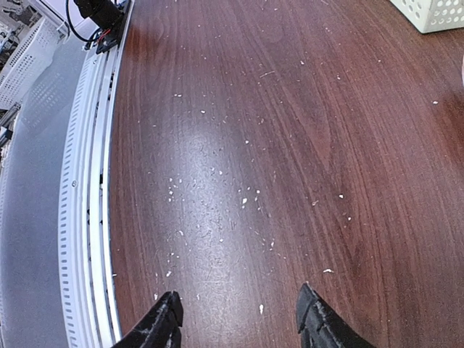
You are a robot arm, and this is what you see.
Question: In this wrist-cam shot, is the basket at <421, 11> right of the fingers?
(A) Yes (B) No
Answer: A

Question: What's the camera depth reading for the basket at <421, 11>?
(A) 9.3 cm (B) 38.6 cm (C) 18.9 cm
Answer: C

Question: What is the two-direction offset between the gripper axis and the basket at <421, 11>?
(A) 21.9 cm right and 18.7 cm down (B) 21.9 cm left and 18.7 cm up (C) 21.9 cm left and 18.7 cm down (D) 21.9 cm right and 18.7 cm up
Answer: D

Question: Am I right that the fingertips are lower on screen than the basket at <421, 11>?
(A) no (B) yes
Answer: B

